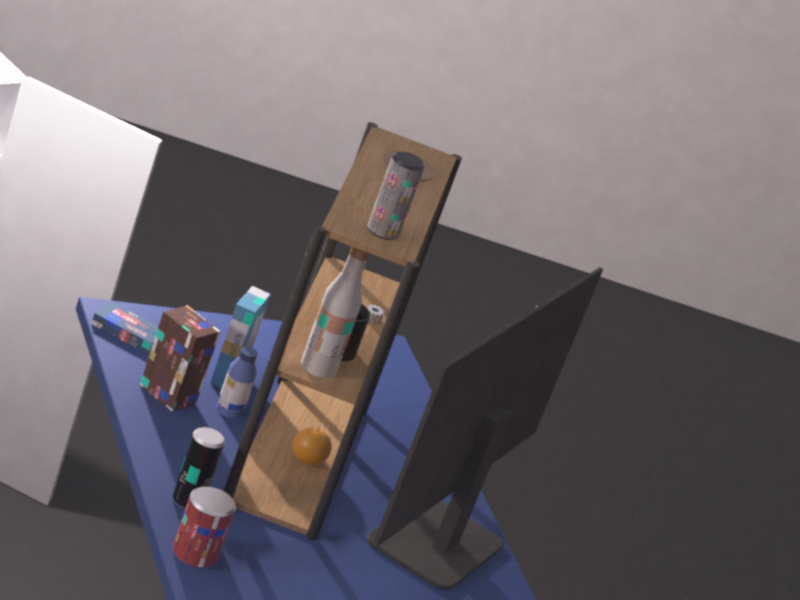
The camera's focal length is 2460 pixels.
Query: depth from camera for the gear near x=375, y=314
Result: Around 4.13 meters
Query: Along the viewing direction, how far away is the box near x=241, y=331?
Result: Around 4.28 meters
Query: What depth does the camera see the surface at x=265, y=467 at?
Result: Around 4.15 meters
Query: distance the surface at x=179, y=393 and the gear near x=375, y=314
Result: Around 0.37 meters
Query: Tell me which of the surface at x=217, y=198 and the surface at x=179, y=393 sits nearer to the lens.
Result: The surface at x=179, y=393
